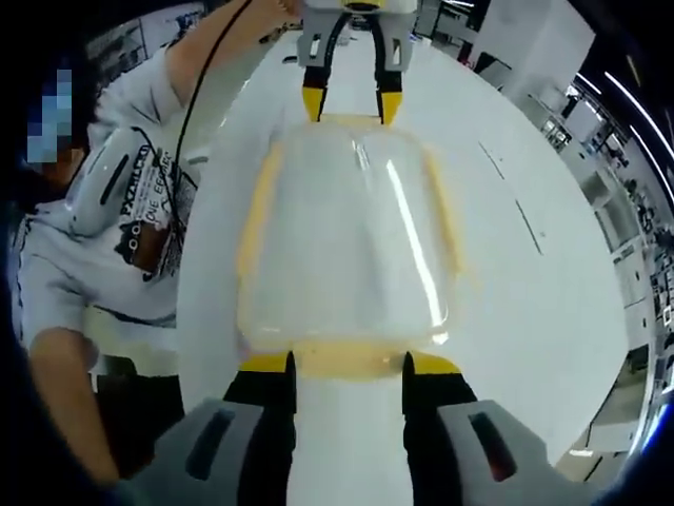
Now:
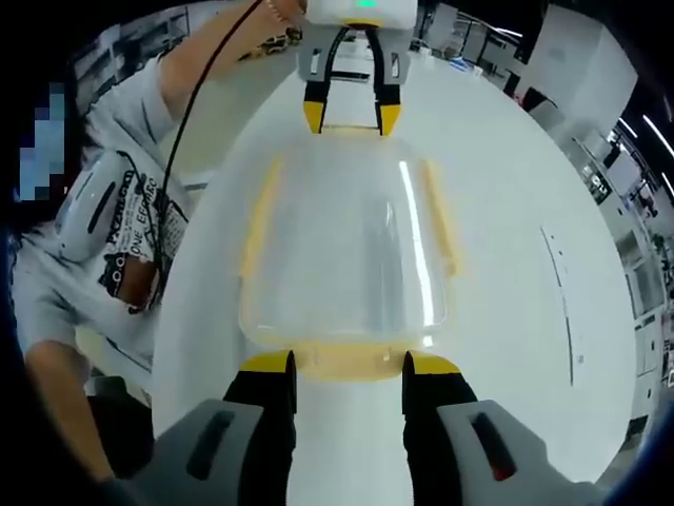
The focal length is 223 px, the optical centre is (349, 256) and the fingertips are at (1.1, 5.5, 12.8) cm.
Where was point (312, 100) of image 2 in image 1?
[311, 86]
